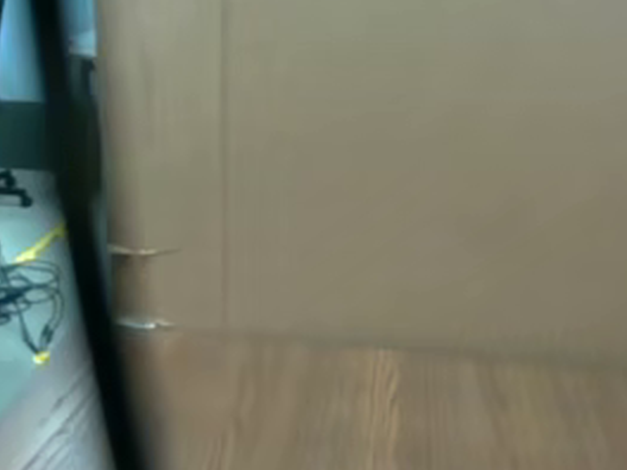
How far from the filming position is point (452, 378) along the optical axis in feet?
3.038

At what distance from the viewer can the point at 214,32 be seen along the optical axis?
87.3 cm

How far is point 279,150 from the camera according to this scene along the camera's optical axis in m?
0.913

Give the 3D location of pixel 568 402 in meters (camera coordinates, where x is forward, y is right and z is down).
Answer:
(0.887, 0.295, 0.194)

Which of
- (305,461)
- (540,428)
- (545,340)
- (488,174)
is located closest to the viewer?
(305,461)

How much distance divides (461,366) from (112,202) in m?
0.480

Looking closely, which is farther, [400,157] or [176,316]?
[176,316]

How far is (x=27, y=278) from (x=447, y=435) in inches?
108.94

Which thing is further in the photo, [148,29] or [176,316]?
[176,316]

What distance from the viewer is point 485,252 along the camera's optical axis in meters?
0.932

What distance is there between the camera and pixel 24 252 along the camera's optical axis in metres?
3.477

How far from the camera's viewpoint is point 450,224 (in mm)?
923

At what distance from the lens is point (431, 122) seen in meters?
0.883

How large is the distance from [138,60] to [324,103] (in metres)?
0.218

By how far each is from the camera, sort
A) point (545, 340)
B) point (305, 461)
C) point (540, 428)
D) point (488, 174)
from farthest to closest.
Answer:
point (545, 340)
point (488, 174)
point (540, 428)
point (305, 461)

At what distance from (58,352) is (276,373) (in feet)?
0.901

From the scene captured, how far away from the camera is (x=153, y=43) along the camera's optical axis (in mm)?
885

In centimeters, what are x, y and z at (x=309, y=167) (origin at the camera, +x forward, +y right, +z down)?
(91.7, -0.5, -7.8)

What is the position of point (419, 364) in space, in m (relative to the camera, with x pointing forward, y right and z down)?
(0.953, 0.131, 0.162)

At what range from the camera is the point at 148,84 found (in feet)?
2.957

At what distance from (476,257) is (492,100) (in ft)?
0.613

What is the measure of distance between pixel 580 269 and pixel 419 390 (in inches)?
9.54

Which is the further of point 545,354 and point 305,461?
point 545,354
